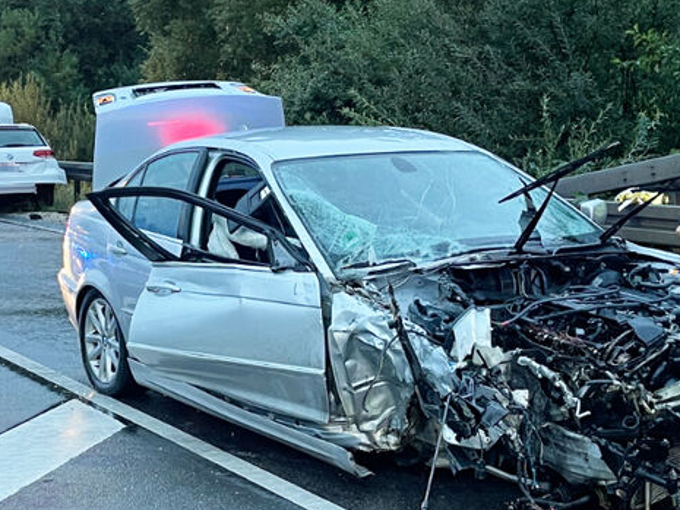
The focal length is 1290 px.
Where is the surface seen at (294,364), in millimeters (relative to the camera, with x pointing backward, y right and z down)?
(-5575, -197, 476)

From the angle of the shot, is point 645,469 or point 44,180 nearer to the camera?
point 645,469

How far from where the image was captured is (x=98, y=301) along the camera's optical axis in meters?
7.72

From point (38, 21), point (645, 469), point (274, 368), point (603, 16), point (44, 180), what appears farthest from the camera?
point (38, 21)

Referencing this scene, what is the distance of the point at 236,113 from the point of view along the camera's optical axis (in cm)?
1403

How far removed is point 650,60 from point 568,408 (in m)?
9.80

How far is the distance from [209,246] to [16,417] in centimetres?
156

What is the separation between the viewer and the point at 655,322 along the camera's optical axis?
5.05m

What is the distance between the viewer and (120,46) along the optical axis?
47096 mm

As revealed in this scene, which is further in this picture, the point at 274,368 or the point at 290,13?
the point at 290,13

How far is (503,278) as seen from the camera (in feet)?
19.1

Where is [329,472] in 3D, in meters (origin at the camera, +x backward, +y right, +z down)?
(-5.98, -0.05, 1.02)

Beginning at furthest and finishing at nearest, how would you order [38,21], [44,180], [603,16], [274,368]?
[38,21]
[44,180]
[603,16]
[274,368]

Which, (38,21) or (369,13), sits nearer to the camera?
(369,13)

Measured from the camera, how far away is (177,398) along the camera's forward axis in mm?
6733

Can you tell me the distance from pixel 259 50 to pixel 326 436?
2633 cm

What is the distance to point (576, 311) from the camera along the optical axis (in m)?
5.16

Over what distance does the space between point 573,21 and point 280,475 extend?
10.6 meters

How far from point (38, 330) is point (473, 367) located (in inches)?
225

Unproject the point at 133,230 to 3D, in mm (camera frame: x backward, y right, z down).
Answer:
(-7021, -1129, -137)

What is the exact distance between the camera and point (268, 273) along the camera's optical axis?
581cm

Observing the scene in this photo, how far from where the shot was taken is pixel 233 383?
6050 millimetres

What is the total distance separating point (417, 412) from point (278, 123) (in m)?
9.37
